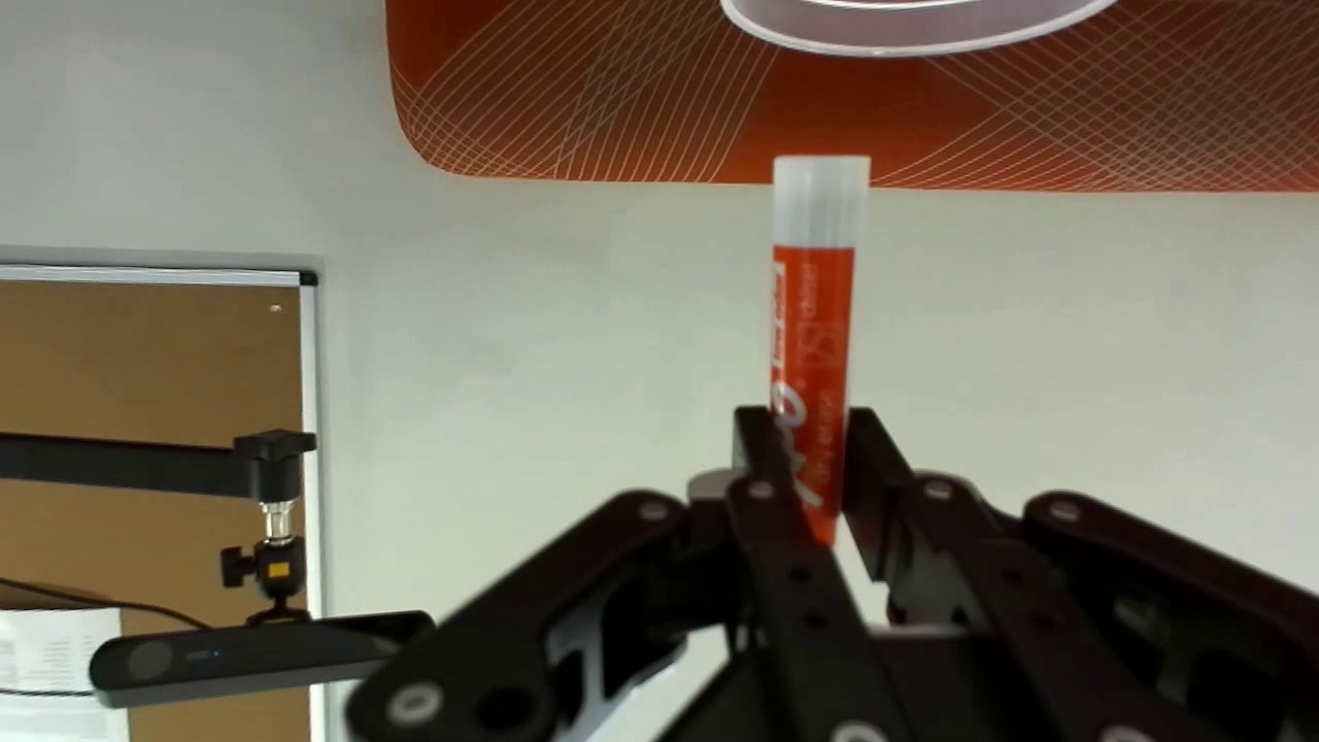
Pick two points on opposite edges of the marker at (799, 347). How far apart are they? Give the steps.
Physical size ~ 1.5 cm
Edges: (772, 346), (849, 351)
Size in pixels = sqrt((849 - 772)**2 + (351 - 346)**2) = 77 px
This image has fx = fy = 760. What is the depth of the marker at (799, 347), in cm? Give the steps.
Depth = focal length * physical size / size in pixels = 760 * 1.5 / 77 = 14.8 cm
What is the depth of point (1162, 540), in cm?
11.2
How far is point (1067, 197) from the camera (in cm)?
103.7
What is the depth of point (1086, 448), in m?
1.10
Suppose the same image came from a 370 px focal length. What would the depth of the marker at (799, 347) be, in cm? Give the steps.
Depth = focal length * physical size / size in pixels = 370 * 1.5 / 77 = 7.2 cm
